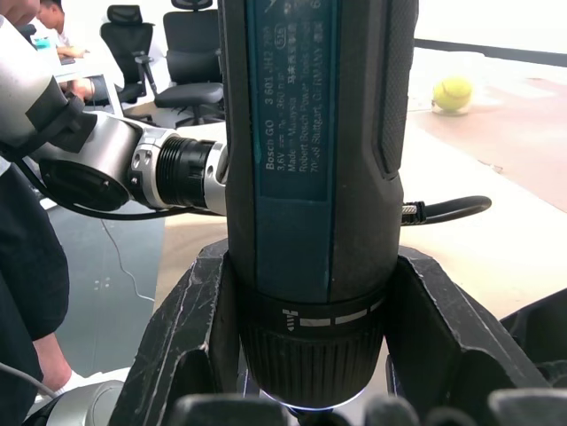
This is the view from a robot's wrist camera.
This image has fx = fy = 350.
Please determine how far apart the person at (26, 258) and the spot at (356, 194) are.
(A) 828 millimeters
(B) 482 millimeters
A
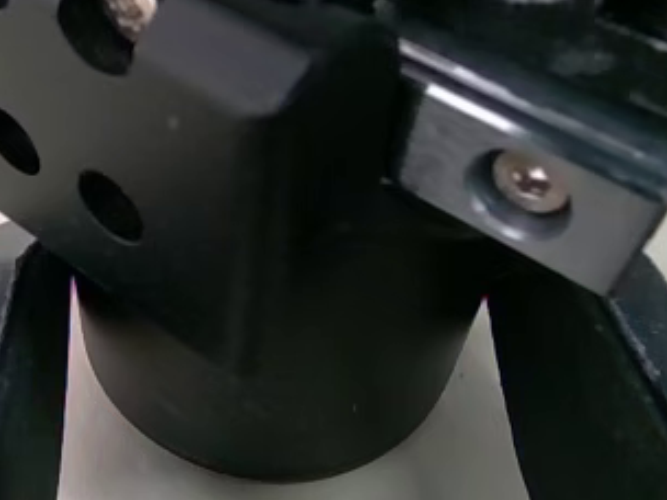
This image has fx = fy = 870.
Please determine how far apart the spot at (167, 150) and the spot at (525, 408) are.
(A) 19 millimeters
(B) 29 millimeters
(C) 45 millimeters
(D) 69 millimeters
C
